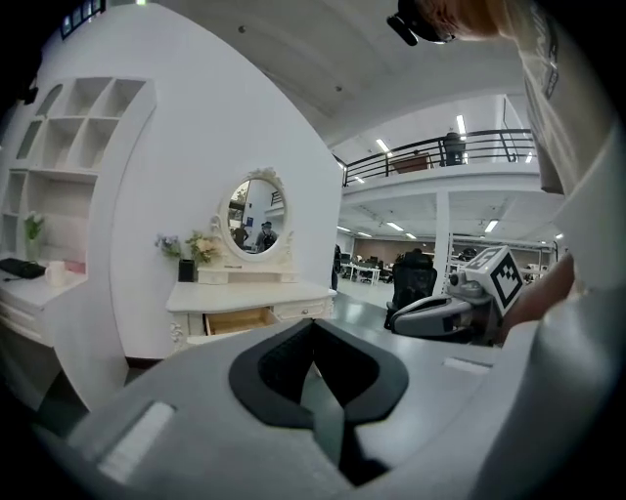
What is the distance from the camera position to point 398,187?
3.03m

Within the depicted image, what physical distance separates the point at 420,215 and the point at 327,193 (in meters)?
4.13

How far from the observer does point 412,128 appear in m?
3.52

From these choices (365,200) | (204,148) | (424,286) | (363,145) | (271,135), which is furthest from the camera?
(363,145)

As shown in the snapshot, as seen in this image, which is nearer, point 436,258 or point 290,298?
point 290,298

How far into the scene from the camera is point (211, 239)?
849mm

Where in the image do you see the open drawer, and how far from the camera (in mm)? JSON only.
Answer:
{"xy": [238, 319], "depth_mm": 702}

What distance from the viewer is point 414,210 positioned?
381.2 cm

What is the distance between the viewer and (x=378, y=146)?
15.796 ft

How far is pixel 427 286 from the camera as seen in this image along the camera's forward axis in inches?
54.98

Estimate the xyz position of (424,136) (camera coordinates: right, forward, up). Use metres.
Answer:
(3.780, 3.600, 3.787)

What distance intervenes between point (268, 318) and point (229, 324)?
0.21 m

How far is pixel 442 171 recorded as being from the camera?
2209mm

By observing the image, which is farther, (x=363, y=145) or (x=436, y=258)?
(x=363, y=145)

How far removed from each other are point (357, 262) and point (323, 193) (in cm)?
569.9

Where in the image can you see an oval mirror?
(252,217)

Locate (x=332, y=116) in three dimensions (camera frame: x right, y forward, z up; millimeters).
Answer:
(647, 4219, 4648)

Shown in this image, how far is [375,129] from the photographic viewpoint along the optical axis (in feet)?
13.42

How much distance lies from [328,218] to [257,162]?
896mm
